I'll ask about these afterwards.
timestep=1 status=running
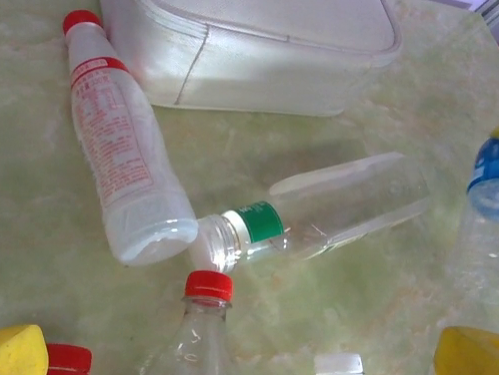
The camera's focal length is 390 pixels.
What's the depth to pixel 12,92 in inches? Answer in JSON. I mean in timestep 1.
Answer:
{"result_in": 11.1}
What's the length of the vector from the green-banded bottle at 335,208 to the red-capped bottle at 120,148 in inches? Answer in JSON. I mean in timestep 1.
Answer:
{"result_in": 6.2}
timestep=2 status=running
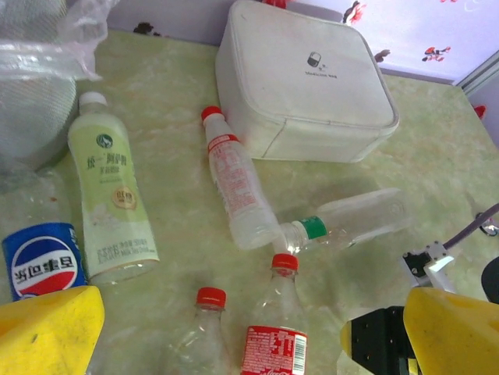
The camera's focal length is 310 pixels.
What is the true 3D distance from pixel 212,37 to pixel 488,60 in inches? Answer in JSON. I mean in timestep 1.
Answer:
{"result_in": 22.4}
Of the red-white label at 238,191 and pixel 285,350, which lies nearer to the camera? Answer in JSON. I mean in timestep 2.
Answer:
{"result": "pixel 285,350"}
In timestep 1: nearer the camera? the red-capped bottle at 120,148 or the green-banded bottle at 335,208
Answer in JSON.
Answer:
{"result": "red-capped bottle"}
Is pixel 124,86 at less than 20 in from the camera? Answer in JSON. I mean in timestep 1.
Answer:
{"result": true}
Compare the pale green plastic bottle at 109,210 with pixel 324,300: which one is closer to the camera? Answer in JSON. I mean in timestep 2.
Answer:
{"result": "pale green plastic bottle at 109,210"}
